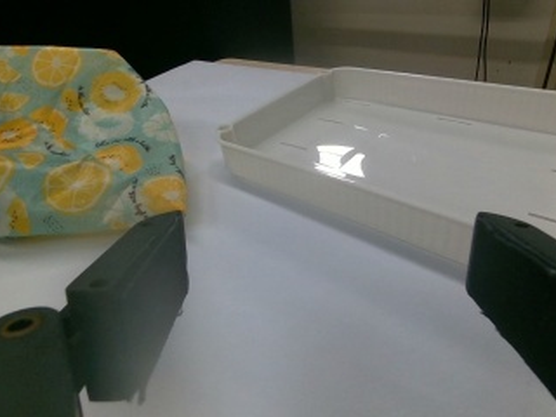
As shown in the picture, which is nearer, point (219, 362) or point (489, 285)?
point (489, 285)

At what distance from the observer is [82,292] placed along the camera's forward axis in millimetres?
64

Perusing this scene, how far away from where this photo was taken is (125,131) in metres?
0.34

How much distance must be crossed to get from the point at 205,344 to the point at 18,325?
0.16 metres

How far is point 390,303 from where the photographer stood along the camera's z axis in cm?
21.5

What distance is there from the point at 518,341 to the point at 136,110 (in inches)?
13.79

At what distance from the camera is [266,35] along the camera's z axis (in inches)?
56.01

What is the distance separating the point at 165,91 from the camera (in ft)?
1.95

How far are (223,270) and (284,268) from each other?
4.2cm

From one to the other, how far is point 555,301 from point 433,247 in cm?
17.0

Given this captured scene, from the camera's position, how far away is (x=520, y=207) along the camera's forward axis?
0.852 feet

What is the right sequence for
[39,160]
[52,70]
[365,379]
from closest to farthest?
1. [365,379]
2. [39,160]
3. [52,70]

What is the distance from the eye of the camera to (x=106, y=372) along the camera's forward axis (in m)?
0.07

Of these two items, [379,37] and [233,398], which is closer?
[233,398]

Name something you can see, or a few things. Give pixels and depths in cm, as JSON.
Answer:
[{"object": "tray", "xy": [447, 164], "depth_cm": 31.6}]

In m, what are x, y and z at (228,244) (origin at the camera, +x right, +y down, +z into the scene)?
(-0.036, 0.026, 0.279)

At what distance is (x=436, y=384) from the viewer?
0.573 feet

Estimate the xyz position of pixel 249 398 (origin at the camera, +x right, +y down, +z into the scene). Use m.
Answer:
(-0.014, 0.093, 0.185)
